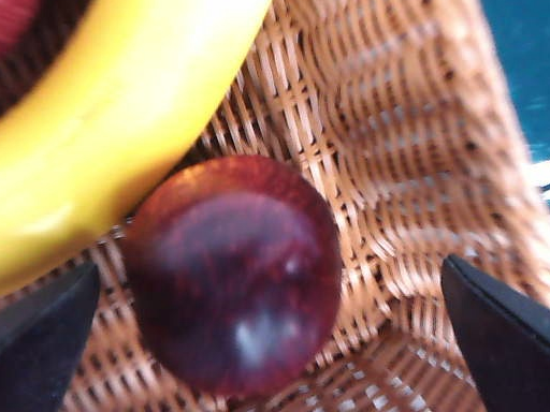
[request] Tell me: which way should the gripper move sideways to avoid the banana, left or right? Format: JSON
[reply] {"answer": "right"}
[request] How far should the banana located at 115,112 move left/right, up/down and forward/back, in the camera's frame, to reach where the plum located at 233,273 is? In centimetres, please. Count right and up and forward as positive. Format: JSON
[reply] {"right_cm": 3.0, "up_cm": -3.7, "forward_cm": -0.9}
